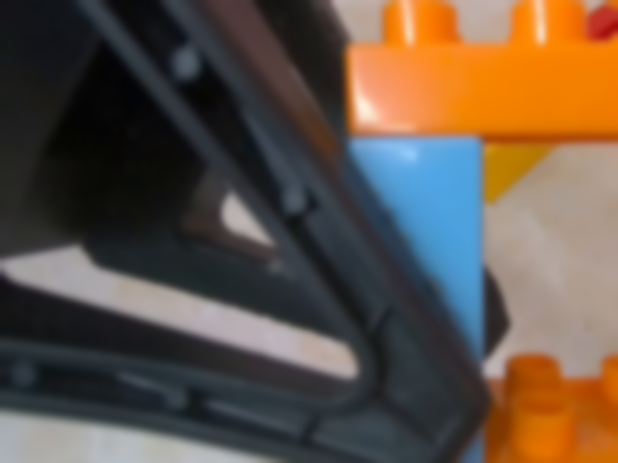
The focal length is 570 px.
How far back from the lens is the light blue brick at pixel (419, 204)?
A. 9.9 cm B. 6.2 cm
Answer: B
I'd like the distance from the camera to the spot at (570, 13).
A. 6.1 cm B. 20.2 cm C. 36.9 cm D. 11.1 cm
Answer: A
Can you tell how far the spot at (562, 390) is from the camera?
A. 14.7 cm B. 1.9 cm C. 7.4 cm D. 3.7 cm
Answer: C
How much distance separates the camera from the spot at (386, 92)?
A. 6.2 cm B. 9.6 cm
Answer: A
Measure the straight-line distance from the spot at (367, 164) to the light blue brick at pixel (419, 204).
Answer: 0.7 cm
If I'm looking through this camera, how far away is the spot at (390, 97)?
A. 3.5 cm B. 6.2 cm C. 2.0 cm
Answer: B
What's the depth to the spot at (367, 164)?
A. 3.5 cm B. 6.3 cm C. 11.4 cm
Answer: B
